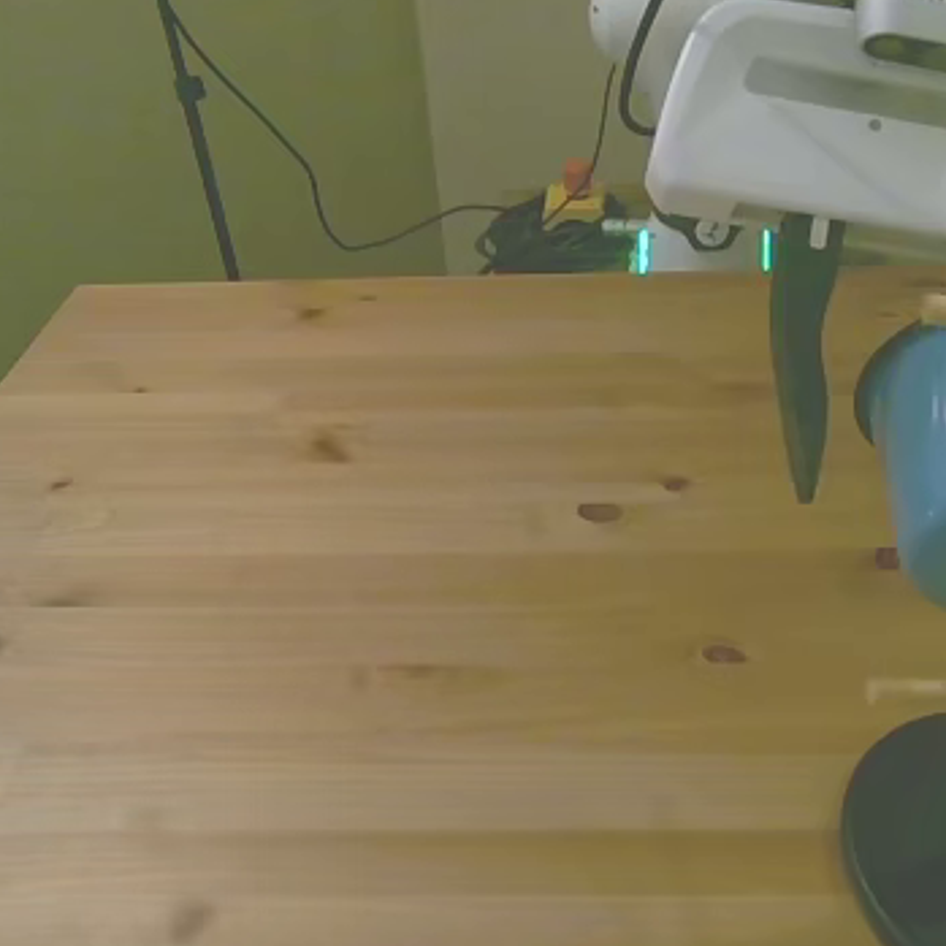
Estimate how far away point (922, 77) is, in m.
0.394
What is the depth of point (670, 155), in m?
0.387
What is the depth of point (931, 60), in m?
0.392
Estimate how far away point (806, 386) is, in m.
0.372
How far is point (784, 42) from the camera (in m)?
0.395
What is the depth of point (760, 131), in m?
0.384
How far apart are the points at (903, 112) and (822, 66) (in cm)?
3.4
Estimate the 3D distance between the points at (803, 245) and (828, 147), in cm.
3.6
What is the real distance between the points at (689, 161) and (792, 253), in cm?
5.0
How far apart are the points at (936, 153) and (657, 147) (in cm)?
10.0
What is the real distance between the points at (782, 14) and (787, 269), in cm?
9.4
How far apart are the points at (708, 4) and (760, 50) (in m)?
0.026
